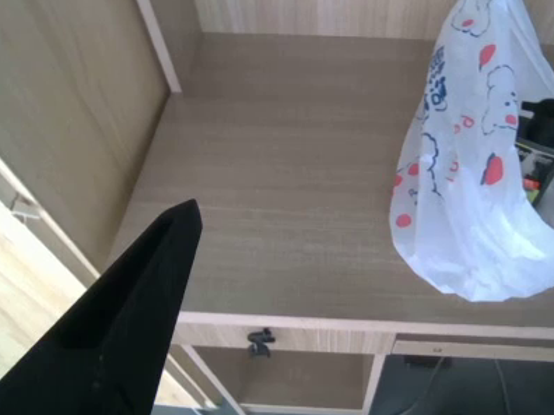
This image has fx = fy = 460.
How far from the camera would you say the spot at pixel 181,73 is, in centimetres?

67.6 centimetres, roughly.

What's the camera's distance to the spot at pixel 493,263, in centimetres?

I'd estimate 40.2 centimetres.

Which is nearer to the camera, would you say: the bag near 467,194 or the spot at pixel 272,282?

The bag near 467,194 is in front.

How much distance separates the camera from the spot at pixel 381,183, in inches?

That's 21.9 inches.

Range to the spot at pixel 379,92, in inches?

Looks like 25.8 inches.

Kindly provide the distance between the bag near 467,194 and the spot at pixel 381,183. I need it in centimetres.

roughly 15.1 centimetres

